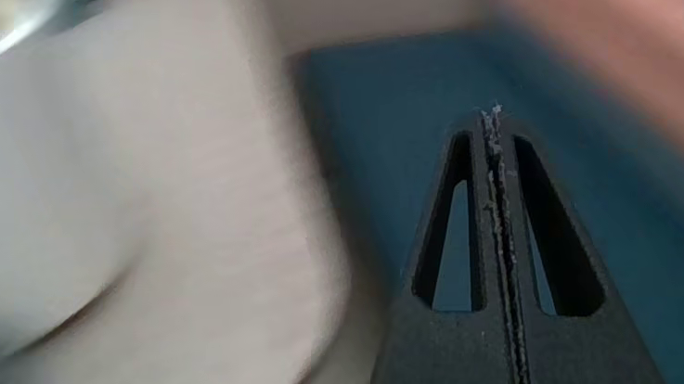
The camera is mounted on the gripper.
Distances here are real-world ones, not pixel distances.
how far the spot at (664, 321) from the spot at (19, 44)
82.1 centimeters

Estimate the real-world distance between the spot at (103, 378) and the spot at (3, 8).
28.0 centimeters

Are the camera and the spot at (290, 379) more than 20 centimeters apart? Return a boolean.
True

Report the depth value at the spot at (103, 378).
50.1 centimeters

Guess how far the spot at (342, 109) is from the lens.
129.2 centimeters

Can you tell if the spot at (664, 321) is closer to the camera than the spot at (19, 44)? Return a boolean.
False

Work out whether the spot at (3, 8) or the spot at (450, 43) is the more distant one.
The spot at (450, 43)

